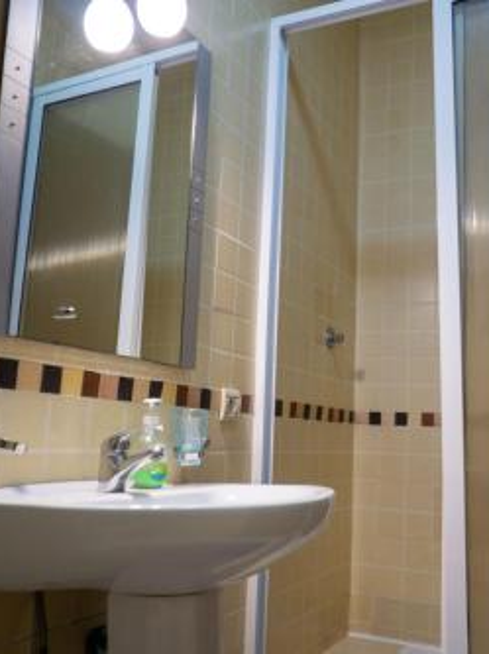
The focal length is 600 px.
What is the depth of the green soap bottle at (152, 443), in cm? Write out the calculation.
Edges: (162, 399), (147, 489)
Actual span ~ 18.6 cm
Apparent span = sqrt((162 - 147)**2 + (489 - 399)**2) = 91 px
Distance from the camera = focal length * actual span / apparent span = 600 * 18.6 / 91 = 122.6 cm
